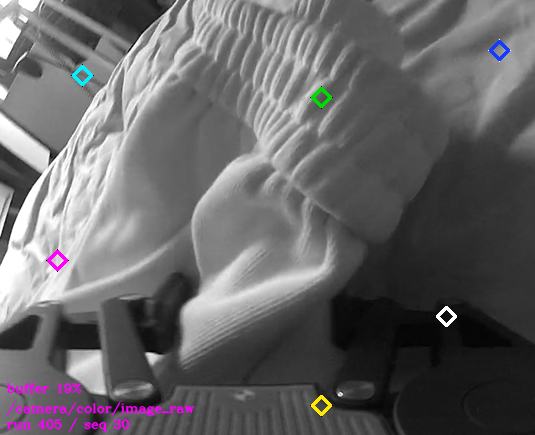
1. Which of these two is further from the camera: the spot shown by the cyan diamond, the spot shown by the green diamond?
The spot shown by the cyan diamond.
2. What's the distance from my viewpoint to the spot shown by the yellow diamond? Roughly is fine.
2 inches.
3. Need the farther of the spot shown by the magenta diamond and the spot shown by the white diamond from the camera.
The spot shown by the magenta diamond.
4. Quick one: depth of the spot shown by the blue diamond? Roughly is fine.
6 inches.
